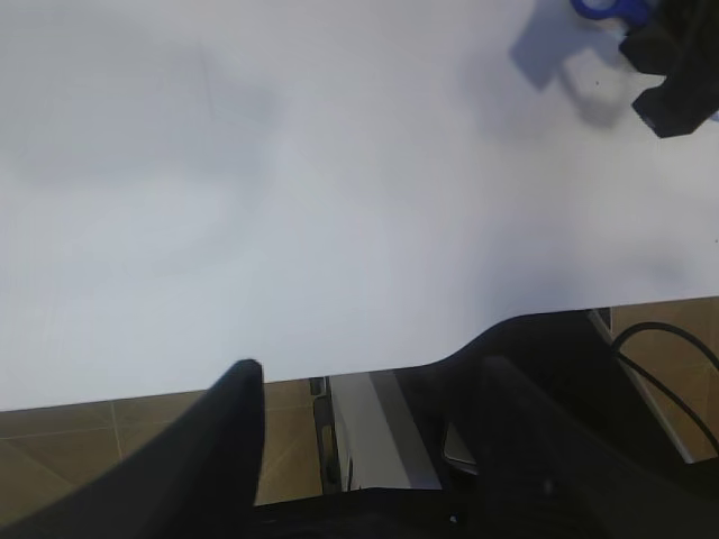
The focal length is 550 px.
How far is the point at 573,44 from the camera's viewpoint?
0.977ft

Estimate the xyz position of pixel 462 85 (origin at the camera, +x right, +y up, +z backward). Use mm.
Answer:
(55, 88, -296)

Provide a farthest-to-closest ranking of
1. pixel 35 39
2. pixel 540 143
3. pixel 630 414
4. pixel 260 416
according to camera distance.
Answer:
pixel 630 414 > pixel 540 143 > pixel 35 39 > pixel 260 416

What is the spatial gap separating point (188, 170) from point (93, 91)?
0.188 ft

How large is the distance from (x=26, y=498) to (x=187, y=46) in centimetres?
104.2

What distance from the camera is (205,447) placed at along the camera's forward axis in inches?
3.23

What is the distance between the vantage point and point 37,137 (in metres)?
0.277

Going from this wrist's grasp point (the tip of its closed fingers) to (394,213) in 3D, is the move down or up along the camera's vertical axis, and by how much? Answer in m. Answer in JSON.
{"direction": "up", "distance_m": 0.052}

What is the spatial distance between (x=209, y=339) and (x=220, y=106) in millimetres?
127

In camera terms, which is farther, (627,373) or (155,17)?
(627,373)

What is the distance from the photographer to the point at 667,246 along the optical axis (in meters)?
0.329

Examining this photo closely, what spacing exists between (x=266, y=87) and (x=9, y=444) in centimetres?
99.0

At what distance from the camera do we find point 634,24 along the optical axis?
0.295 metres

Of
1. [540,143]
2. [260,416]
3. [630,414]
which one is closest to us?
[260,416]

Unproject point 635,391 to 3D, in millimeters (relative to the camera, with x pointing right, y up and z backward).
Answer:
(324, -165, -656)

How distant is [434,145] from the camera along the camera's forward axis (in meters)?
0.301

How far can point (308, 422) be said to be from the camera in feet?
3.528

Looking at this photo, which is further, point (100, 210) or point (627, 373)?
point (627, 373)

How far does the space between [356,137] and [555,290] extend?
14.7 centimetres

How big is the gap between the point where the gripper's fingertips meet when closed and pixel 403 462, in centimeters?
60.3

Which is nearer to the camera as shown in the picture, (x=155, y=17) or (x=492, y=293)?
(x=155, y=17)

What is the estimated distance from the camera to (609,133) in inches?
12.22

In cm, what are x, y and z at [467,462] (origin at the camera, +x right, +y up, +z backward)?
(12.9, -25.2, -66.4)

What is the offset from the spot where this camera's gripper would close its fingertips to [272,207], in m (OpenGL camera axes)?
(-0.049, 0.055, -0.177)

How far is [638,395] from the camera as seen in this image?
65.6 centimetres

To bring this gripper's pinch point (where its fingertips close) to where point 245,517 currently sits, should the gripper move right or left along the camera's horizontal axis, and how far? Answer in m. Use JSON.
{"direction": "left", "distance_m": 0.024}
